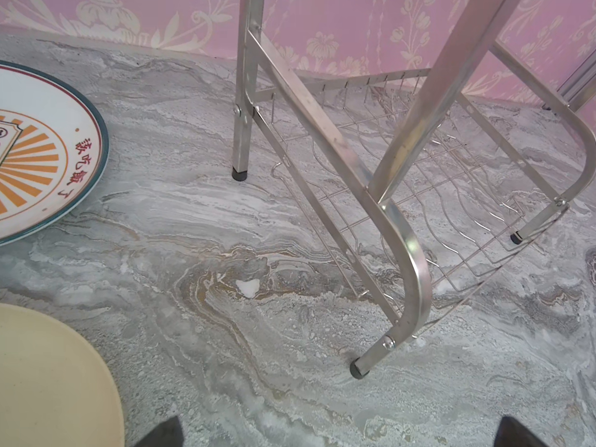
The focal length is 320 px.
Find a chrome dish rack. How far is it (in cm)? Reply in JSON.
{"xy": [423, 223], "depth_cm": 41.8}
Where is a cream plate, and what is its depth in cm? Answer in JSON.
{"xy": [5, 427], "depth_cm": 19.8}
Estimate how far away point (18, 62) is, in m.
0.336
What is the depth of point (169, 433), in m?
0.087
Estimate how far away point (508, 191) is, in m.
0.518
